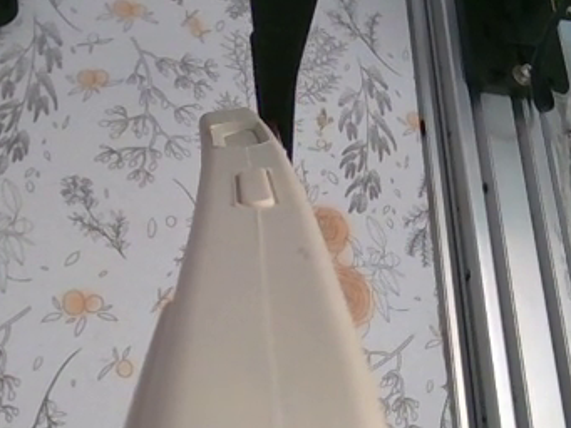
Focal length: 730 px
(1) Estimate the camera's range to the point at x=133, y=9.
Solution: 450 millimeters
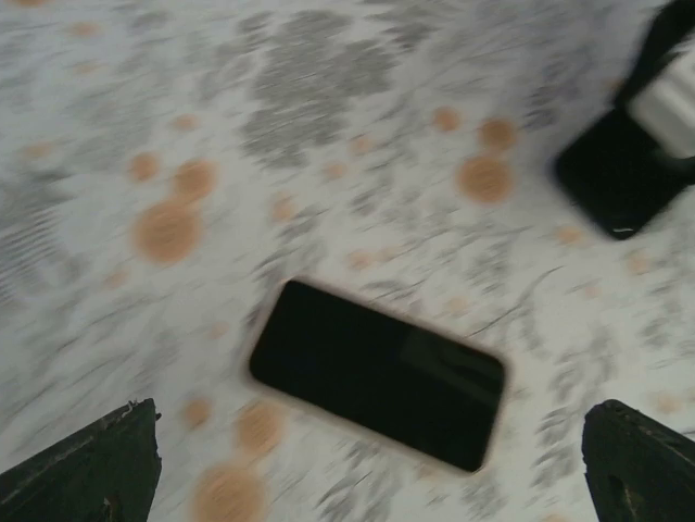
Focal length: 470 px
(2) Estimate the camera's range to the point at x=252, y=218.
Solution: 320 millimeters
